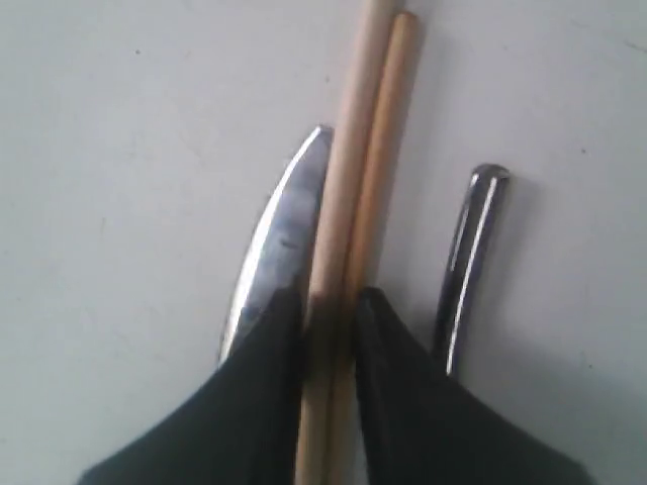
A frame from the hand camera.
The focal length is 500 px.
point 568,359 distance to camera = 12.0 cm
depth reading for point 397,141 = 12.3 cm
sensor-to-point 397,99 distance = 12.1 cm
camera-to-point 307,64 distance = 13.0 cm
point 302,154 depth estimate = 12.4 cm
depth to point 497,100 = 12.5 cm
range to point 548,47 = 12.4 cm
true distance point 568,359 to point 397,141 = 6.6 cm
